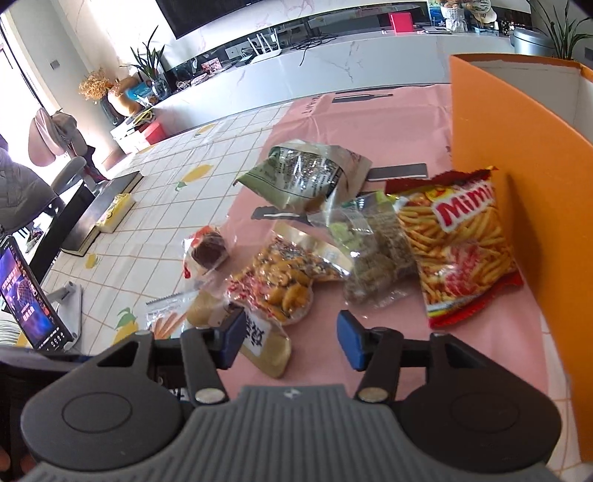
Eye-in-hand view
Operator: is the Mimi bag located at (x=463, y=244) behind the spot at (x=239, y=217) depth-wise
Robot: No.
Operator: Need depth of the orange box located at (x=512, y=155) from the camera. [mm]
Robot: Roughly 132 millimeters.
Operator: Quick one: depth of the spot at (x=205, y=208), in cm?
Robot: That's 32.7 centimeters.
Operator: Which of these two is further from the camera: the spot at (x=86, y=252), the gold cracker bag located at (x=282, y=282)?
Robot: I'd go with the spot at (x=86, y=252).
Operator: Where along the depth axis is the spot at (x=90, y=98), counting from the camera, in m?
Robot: It's about 1.719 meters away.
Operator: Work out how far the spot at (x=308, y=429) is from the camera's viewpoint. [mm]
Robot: 46 millimeters, roughly.
